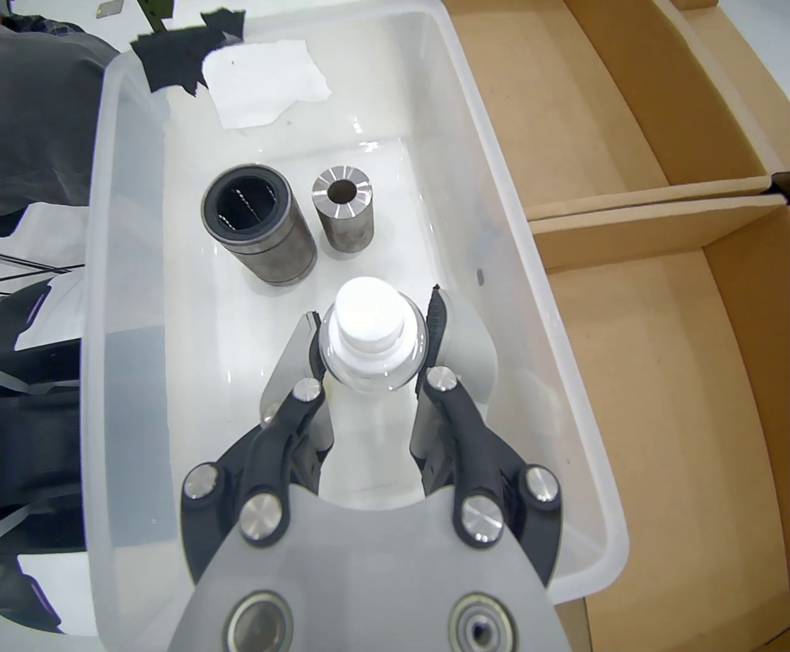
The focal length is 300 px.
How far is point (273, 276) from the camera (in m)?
0.20
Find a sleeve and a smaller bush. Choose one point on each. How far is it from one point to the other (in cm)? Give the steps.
Sleeve: at (259, 226), depth ≈ 15.7 cm
Smaller bush: at (344, 210), depth ≈ 18.0 cm
Difference across the image ≈ 4.6 cm
Depth difference = 18.0 − 15.7 = 2.3 cm
Distance = √(difference across the image² + depth difference²) = √(4.6² + 2.3²) = 5.1 cm
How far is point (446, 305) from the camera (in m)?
0.11
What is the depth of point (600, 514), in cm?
10.3
